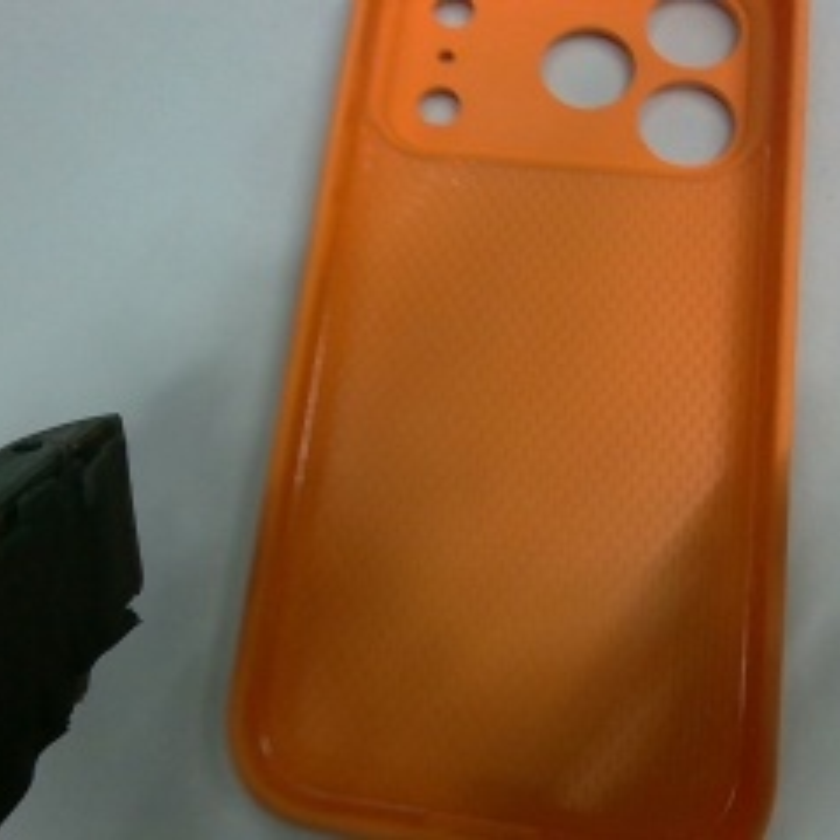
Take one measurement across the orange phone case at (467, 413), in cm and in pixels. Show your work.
True size ≈ 7.9 cm
Opposite edges: (282, 405), (789, 429)
Size in the image = √((789 − 282)² + (429 − 405)²) = 508 px
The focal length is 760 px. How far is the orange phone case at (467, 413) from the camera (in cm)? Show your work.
Distance = focal length × true size / size in the image = 760 × 7.9 / 508 = 11.8 cm
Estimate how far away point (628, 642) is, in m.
0.11
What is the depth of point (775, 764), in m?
0.11
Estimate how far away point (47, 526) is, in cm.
7.3
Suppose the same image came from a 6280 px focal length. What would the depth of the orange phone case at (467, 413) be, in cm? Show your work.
Distance = focal length × true size / size in the image = 6280 × 7.9 / 508 = 97.7 cm
